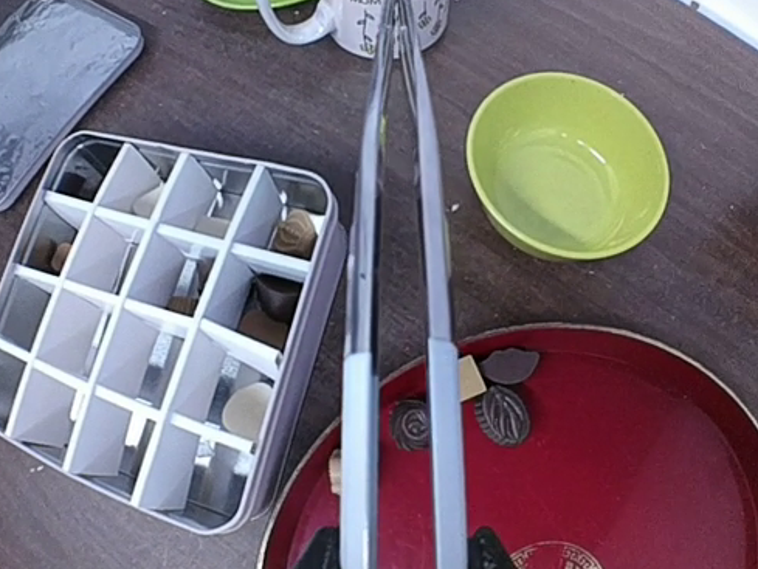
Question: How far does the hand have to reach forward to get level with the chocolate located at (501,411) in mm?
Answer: Approximately 143mm.

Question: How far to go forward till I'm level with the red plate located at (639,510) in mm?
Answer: 113mm in the pointing direction.

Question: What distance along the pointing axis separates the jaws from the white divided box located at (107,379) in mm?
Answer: 127mm or so.

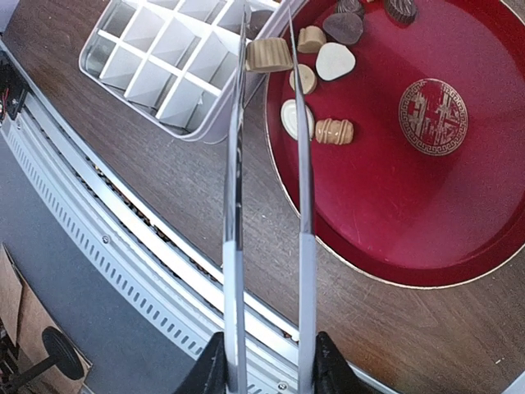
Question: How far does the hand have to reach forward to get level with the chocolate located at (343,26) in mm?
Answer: Approximately 181mm.

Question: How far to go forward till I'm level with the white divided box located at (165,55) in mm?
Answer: 201mm in the pointing direction.

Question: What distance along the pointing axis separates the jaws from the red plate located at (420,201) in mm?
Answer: 140mm or so.

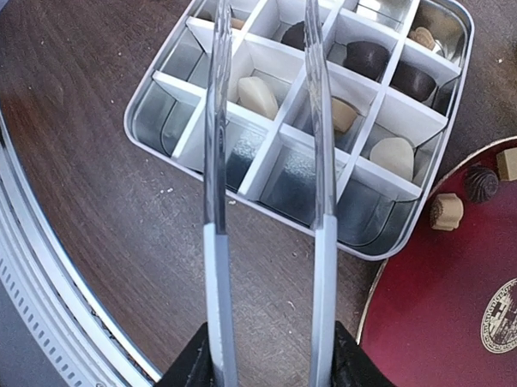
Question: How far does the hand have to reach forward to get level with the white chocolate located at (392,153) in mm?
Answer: Approximately 104mm.

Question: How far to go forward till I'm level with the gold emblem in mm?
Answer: 46mm in the pointing direction.

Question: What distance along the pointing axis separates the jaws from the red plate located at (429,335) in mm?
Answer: 53mm or so.

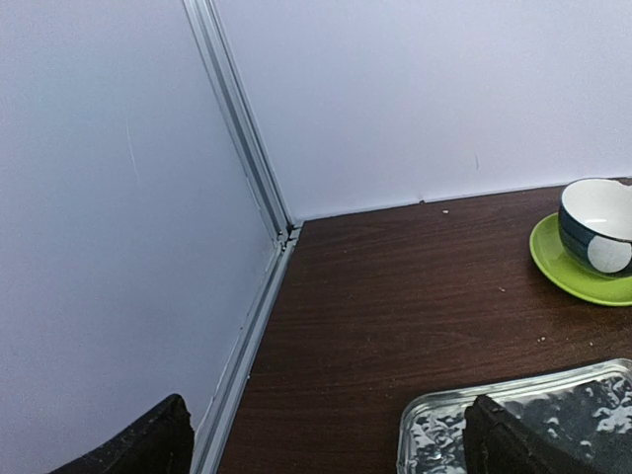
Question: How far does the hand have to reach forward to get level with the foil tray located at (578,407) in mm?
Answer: Approximately 43mm.

